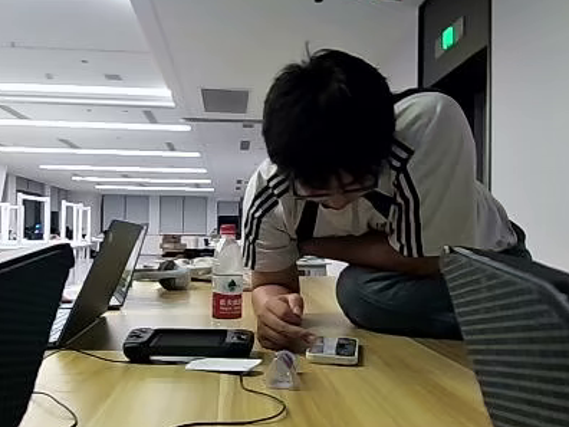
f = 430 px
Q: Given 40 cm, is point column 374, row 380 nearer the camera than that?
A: no
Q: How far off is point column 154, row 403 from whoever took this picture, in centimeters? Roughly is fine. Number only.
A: 48
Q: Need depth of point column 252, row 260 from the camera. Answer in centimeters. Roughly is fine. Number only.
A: 100
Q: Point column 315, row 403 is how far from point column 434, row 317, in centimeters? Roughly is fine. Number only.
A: 45
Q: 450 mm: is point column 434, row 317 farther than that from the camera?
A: yes
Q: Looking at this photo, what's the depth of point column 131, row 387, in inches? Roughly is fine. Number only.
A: 21
